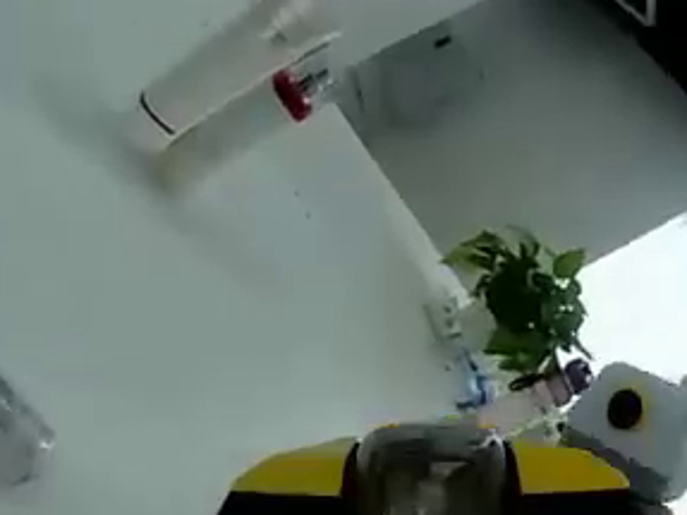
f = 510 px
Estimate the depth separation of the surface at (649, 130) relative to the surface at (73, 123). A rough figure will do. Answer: 2.3 m
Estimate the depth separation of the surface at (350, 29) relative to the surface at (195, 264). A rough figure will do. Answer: 2.3 m
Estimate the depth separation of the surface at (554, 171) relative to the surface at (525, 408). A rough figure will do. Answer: 1.8 m
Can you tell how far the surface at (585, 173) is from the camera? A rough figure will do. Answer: 2.6 m
